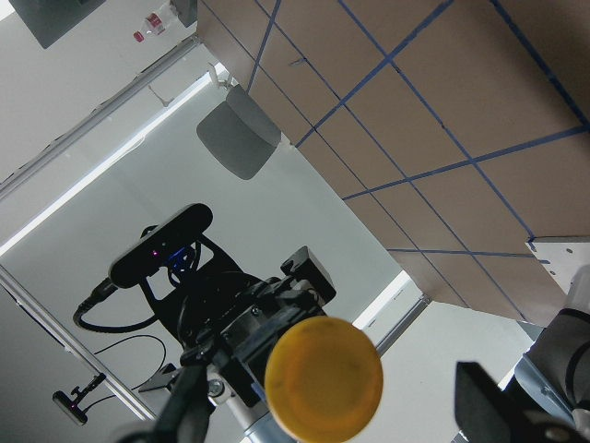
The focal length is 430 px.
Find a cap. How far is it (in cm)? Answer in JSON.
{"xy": [324, 371], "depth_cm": 13.3}
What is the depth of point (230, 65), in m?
1.34
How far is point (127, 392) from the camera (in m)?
1.35
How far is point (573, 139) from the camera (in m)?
0.58
